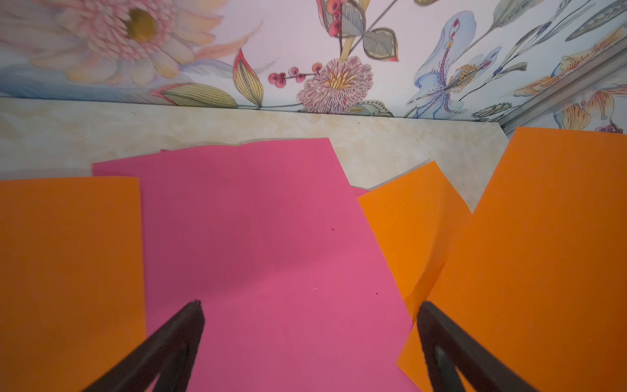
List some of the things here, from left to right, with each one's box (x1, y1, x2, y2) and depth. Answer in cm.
- pink paper sheet: [93, 139, 418, 392]; 17.3 cm
- orange paper sheet: [358, 162, 471, 391]; 25.2 cm

